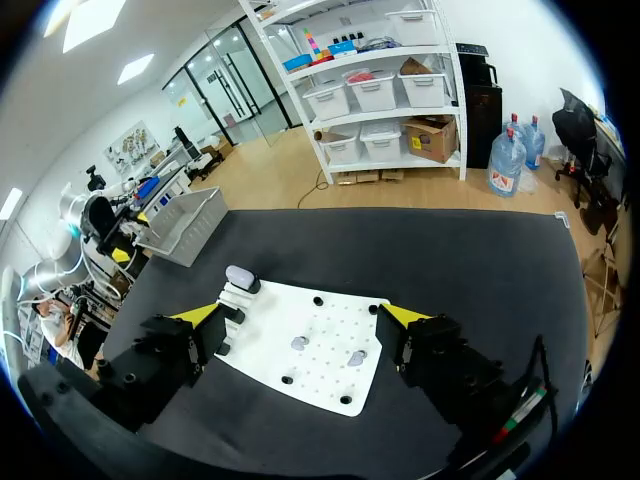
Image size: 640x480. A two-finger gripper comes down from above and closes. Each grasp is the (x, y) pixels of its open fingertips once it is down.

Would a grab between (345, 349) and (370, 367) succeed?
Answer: Yes

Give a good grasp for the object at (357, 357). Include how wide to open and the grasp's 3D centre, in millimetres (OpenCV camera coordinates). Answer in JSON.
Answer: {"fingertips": [[347, 350], [368, 368]], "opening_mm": 37, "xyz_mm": [59, 150, 214]}

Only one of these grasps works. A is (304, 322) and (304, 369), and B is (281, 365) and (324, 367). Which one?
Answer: A

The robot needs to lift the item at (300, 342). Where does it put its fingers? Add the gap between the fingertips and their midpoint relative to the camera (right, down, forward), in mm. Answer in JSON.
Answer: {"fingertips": [[285, 348], [323, 347]], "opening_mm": 53, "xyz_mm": [-5, 149, 244]}

